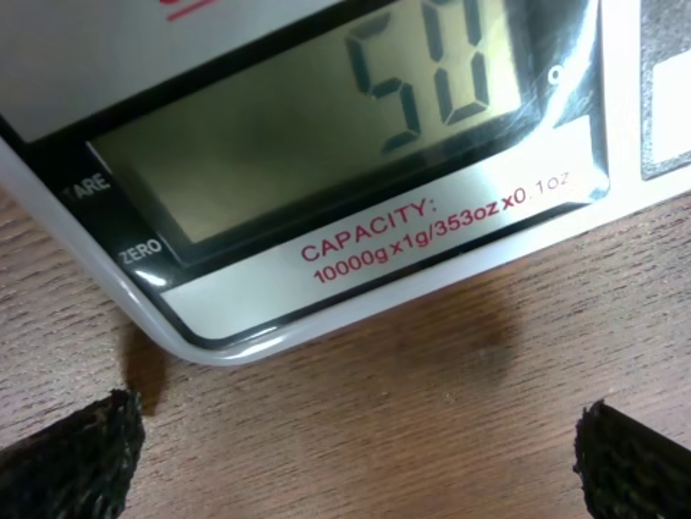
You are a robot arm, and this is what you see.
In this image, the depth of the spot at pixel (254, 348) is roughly 77 mm.
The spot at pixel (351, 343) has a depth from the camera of 99 mm.
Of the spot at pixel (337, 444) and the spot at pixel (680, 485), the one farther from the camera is the spot at pixel (337, 444).
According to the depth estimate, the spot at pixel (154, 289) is 68 mm from the camera.
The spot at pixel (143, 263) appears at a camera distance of 66 mm.
